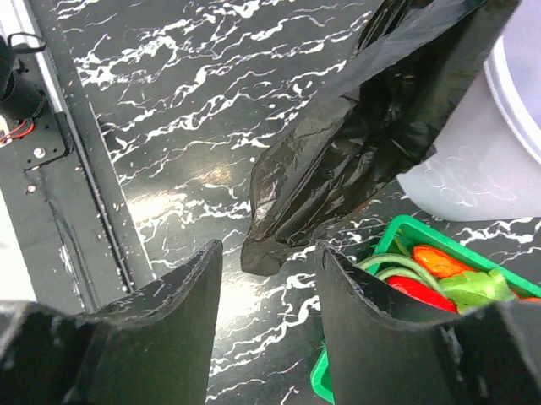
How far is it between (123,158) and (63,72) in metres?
0.176

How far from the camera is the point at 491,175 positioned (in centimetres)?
29.3

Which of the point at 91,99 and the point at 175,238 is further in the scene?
the point at 91,99

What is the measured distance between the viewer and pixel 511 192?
29.2cm

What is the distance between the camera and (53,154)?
0.487m

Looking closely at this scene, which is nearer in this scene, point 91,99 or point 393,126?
point 393,126

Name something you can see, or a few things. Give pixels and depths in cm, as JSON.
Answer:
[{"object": "bin", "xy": [483, 169], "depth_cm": 29.8}]

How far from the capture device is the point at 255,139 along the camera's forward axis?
0.503 m

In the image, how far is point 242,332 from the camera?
46.0 cm

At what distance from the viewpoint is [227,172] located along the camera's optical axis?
1.622 feet

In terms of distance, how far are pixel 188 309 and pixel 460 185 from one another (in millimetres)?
348

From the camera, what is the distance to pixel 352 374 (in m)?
0.085

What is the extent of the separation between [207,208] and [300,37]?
12.30 inches

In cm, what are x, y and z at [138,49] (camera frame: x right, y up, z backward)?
(-21.7, 25.1, -52.4)

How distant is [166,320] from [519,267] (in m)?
0.562

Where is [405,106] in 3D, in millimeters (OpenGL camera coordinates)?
(92, 70, -231)

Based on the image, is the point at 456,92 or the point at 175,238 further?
the point at 175,238

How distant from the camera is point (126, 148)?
0.499 metres
